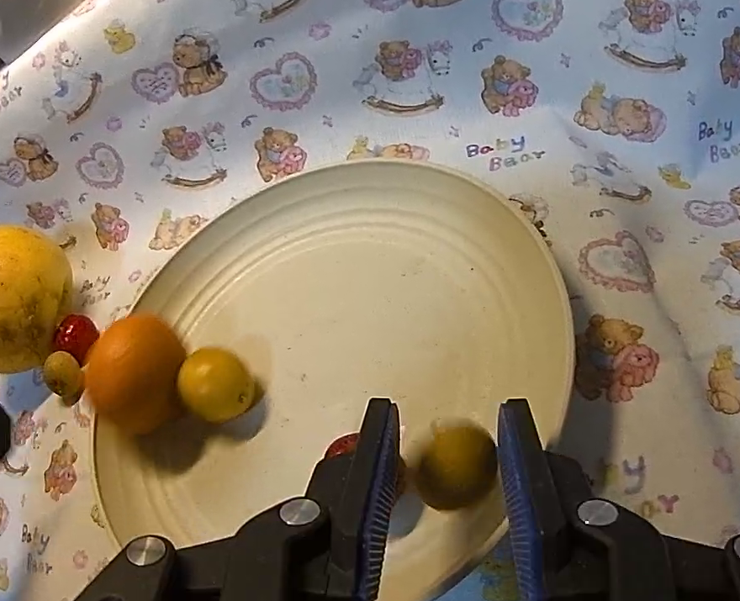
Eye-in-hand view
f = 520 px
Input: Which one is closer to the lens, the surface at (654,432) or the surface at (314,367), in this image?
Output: The surface at (654,432) is nearer.
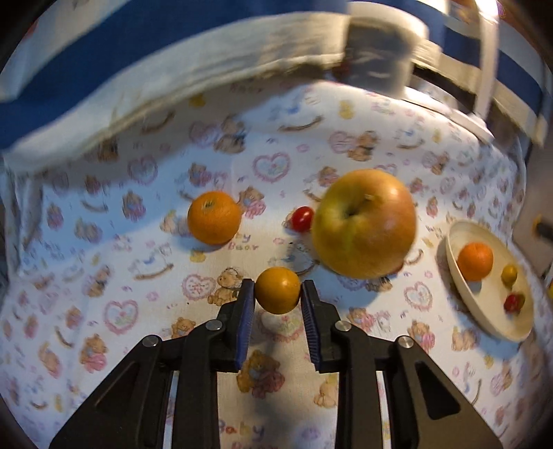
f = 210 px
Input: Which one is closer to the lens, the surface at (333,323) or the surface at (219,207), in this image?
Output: The surface at (333,323) is nearer.
